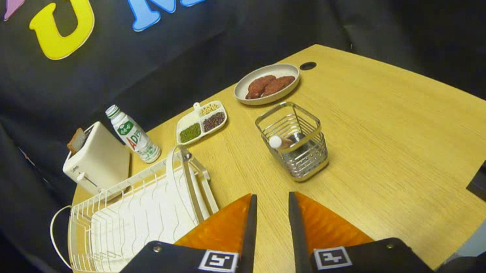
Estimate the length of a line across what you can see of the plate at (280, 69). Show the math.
Physical span: about 19.5 cm
Edges: (235, 95), (299, 74)
Span in the image = sqrt((299 - 235)^2 + (95 - 74)^2) = 67 px
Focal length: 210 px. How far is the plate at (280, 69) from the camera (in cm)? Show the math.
Depth = focal length * physical span / span in the image = 210 * 19.5 / 67 = 61.1 cm
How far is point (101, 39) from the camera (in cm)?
56.4
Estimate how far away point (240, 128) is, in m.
0.490
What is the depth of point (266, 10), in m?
0.827
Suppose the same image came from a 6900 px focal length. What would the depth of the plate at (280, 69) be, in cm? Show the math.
Depth = focal length * physical span / span in the image = 6900 * 19.5 / 67 = 2008.2 cm
